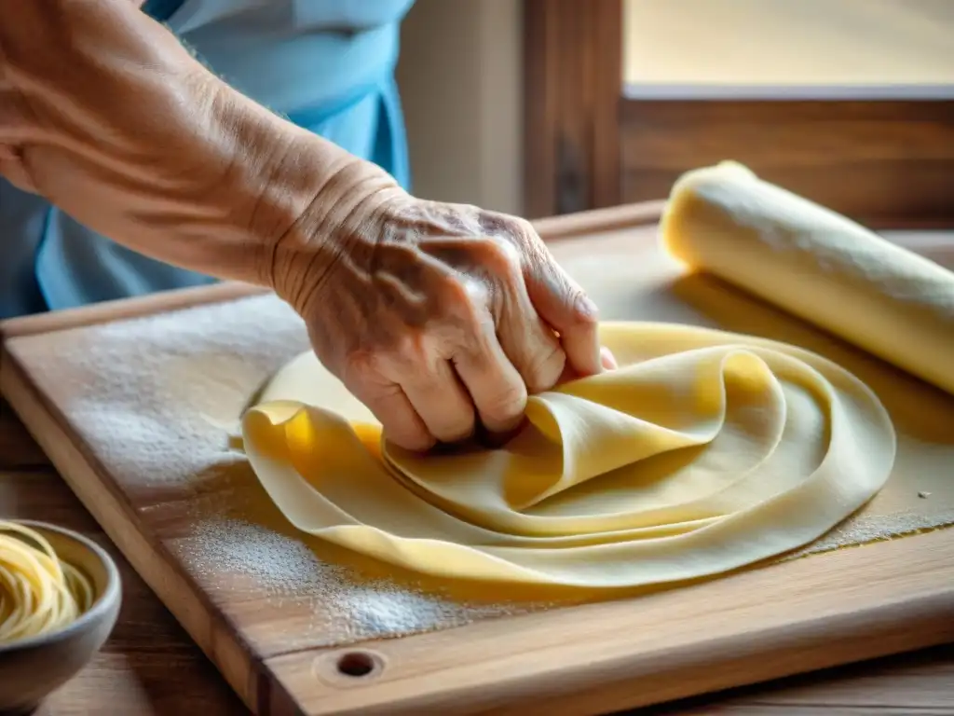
Operator: Nearer to camera: the folded pasta dough at pixel (591, 466), or the surface at (838, 281)?
Robot: The folded pasta dough at pixel (591, 466) is nearer the lens.
Operator: Work out how far the surface at (717, 412) is from the camera's viewpoint.
Robot: The depth is 94.0 cm.
Operator: From the camera, how far is the surface at (758, 595)?
Robot: The surface at (758, 595) sits about 83.0 cm away.
Operator: How far back from the lens is the surface at (300, 207)?
Robot: It's roughly 93.7 cm from the lens.
